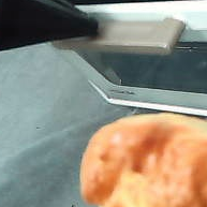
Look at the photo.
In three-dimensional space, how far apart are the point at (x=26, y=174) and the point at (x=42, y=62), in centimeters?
22.8
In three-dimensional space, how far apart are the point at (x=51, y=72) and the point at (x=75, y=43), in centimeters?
33.6
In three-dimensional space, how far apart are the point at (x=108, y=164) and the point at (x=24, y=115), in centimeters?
66.6
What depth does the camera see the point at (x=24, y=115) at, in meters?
0.750
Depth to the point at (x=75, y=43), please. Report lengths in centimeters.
45.8
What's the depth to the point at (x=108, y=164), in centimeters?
9.5
